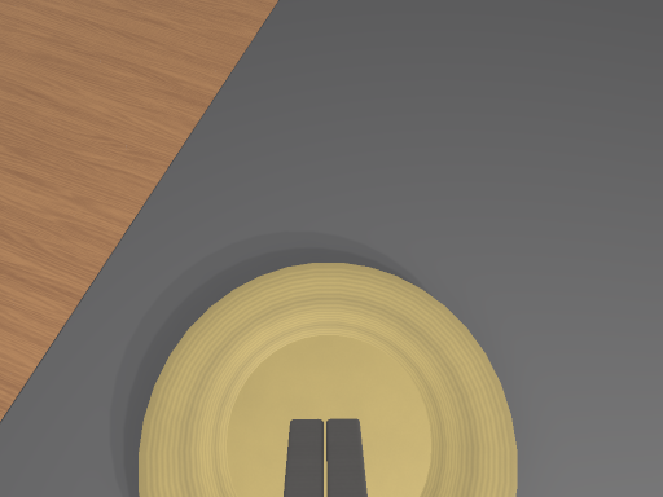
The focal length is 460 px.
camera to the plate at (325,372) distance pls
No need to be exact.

27cm

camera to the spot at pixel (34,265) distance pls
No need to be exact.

110cm

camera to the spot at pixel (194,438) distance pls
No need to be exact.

24cm

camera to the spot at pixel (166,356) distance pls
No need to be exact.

27cm

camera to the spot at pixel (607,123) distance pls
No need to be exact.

35cm

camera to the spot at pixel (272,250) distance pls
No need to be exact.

30cm

